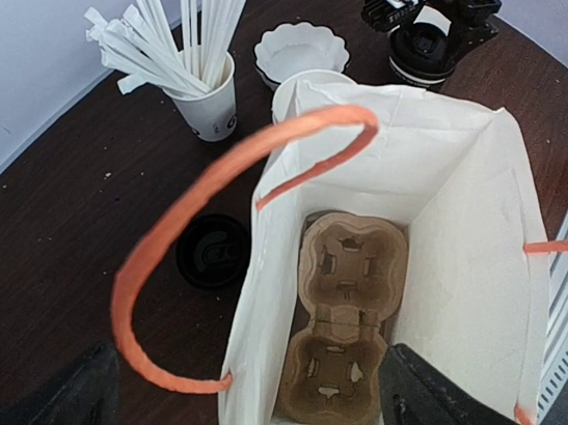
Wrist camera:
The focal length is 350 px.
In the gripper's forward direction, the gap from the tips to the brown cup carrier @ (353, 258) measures 229 millimeters.
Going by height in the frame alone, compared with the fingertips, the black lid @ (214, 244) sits higher.
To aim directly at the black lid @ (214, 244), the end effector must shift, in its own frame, down.
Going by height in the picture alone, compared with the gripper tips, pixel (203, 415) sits lower.
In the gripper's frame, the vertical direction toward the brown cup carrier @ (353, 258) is down.
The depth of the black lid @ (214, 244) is 405 millimeters.
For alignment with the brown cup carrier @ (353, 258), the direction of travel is right.
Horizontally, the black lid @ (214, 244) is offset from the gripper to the left.
